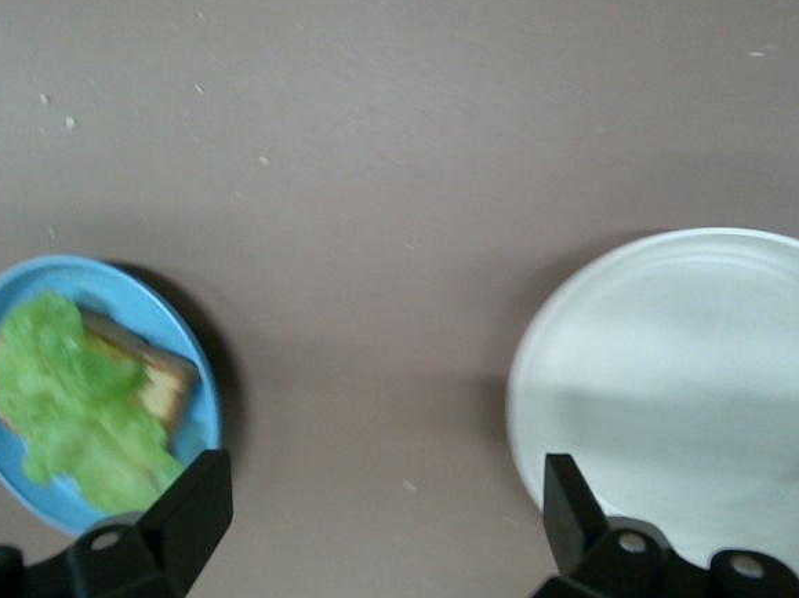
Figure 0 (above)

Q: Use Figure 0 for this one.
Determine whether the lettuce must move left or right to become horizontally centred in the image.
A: right
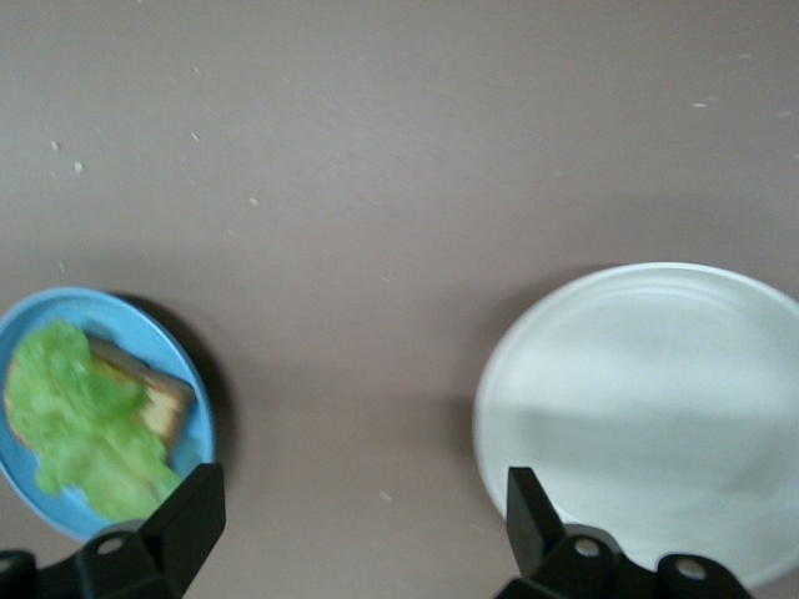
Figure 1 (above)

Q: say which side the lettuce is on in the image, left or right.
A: left
